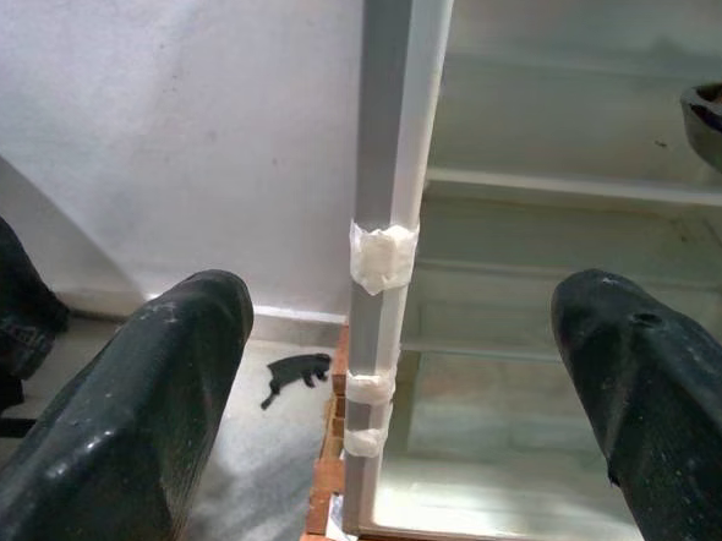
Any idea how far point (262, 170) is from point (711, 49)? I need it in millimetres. 572 millimetres
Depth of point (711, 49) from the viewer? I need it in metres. 0.493 metres
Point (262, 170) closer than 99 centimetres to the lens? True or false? true
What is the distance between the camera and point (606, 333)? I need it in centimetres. 8.0 centimetres
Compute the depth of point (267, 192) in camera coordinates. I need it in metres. 0.785 metres
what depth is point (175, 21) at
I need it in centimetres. 61.7 centimetres
